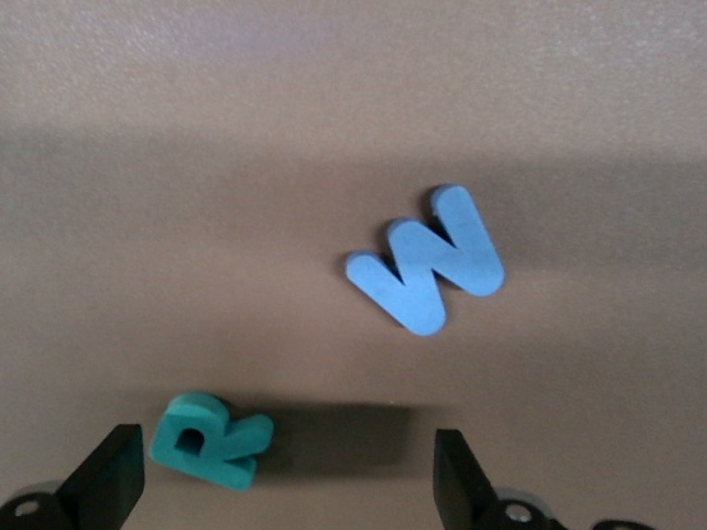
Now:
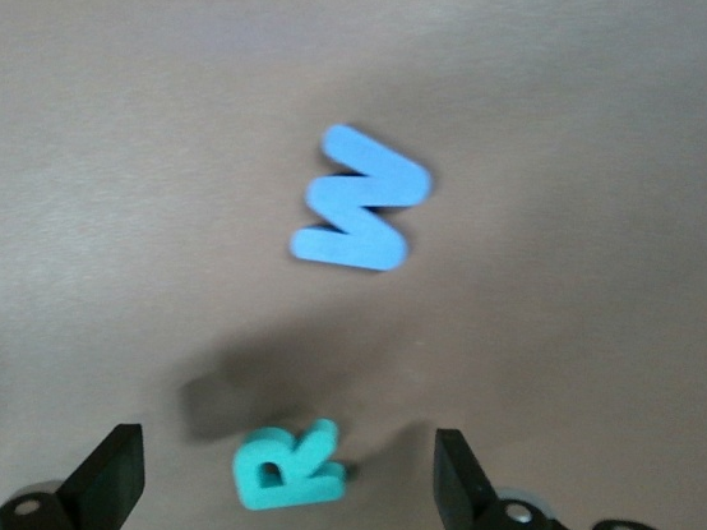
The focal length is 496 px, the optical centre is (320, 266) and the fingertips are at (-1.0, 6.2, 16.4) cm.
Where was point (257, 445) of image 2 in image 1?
[194, 408]
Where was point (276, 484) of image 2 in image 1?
[190, 451]
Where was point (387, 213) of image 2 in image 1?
[444, 284]
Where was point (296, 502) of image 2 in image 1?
[200, 476]
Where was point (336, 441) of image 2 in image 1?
[268, 442]
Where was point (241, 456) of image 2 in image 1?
[173, 410]
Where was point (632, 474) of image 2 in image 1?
out of view
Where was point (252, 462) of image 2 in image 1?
[180, 421]
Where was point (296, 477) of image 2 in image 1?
[214, 455]
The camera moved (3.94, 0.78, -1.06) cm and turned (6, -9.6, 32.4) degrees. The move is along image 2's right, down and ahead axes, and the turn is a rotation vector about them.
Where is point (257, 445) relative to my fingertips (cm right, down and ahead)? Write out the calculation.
Match in image 1: (194, 408)
Lens distortion: small
Without the rotation = (194, 408) rotated by (-6, 9.6, -32.4) degrees = (384, 485)
Parallax in x = 384 - 257 = 127 px
Pixels from centre = 384 - 320 = 64 px
Depth = (focal length * move right - pixels from centre * move ahead) / parallax = (496 * 3.94 - 64 * (-1.06)) / 127 = (1954.24 - (-67.84)) / 127 = 2022.08 / 127 = 15.9 cm
Right of the camera = (x - centre x) * depth / focal length = (257 - 320) * 15.9 / 496 = -2.0 cm
Down from the camera = (y - centre y) * depth / focal length = (445 - 266) * 15.9 / 496 = 5.7 cm
Offset = (right, down, depth) - fingertips = (-2.0, 5.7, 15.9) - (-1.0, 6.2, 16.4) = (-1.0, -0.5, -0.5) cm
Between the fingers? yes
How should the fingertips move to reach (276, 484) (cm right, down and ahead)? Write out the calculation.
Match in image 1: (190, 451)
Lens distortion: small
Without the rotation = (190, 451) rotated by (-6, 9.6, -32.4) degrees = (405, 528)
Parallax in x = 405 - 276 = 129 px
Pixels from centre = 405 - 320 = 85 px
Depth = (focal length * move right - pixels from centre * move ahead) / parallax = (496 * 3.94 - 85 * (-1.06)) / 129 = (1954.24 - (-90.1)) / 129 = 2044.34 / 129 = 15.8 cm
Right of the camera = (x - centre x) * depth / focal length = (276 - 320) * 15.8 / 496 = -1.4 cm
Down from the camera = (y - centre y) * depth / focal length = (484 - 266) * 15.8 / 496 = 6.9 cm
Offset = (right, down, depth) - fingertips = (-1.4, 6.9, 15.8) - (-1.0, 6.2, 16.4) = (-0.4, 0.7, -0.6) cm
Between the fingers? yes
